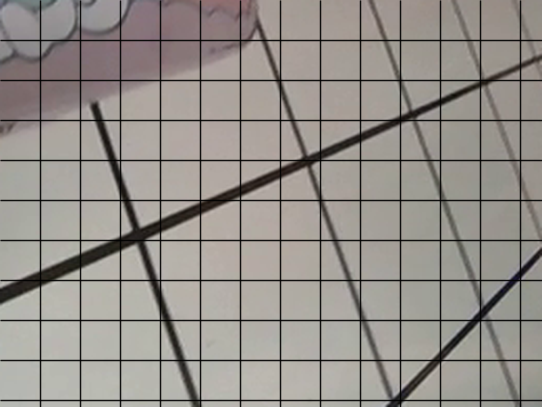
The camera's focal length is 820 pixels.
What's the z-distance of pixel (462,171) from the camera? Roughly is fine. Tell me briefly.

437mm from the camera.

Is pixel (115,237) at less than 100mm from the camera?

no

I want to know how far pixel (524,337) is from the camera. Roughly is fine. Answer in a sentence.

It's 447mm away.

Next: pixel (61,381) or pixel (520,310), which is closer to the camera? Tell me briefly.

Looks like pixel (61,381).

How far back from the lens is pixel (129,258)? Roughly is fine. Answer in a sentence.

It's roughly 247mm from the lens.

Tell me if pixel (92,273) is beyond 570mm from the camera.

no

